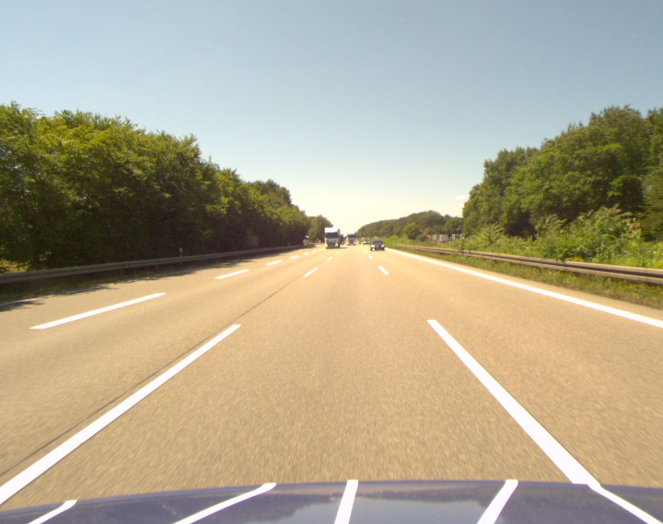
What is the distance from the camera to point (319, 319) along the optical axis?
9.97 metres

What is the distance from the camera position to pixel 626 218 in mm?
13830

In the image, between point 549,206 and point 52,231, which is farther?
point 549,206

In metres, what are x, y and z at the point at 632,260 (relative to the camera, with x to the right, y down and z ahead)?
(7.46, -0.03, 11.26)

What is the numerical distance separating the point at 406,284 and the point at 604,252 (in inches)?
243

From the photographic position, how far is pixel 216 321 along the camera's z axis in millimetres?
10078

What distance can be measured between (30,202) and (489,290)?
60.7 feet

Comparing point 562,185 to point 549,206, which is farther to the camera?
point 549,206

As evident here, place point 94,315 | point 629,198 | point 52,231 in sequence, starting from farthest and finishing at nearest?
point 629,198 > point 52,231 > point 94,315

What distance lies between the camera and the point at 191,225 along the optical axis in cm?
3701

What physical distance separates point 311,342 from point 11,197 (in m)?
16.6

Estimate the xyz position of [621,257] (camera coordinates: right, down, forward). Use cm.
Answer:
(841, -14, 1317)

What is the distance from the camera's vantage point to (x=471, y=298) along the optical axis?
12.1m

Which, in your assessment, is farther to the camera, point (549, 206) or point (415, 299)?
point (549, 206)

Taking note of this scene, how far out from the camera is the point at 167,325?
9914mm

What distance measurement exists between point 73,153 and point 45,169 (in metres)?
1.29

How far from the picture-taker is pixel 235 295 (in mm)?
14899

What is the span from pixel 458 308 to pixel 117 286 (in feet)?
47.3

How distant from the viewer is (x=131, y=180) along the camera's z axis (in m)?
23.9

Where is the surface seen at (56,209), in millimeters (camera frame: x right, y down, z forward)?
(-12035, -2333, 21198)

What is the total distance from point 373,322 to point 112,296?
1030 centimetres

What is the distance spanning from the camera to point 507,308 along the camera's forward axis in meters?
10.3

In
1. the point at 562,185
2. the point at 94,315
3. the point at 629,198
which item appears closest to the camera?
the point at 94,315
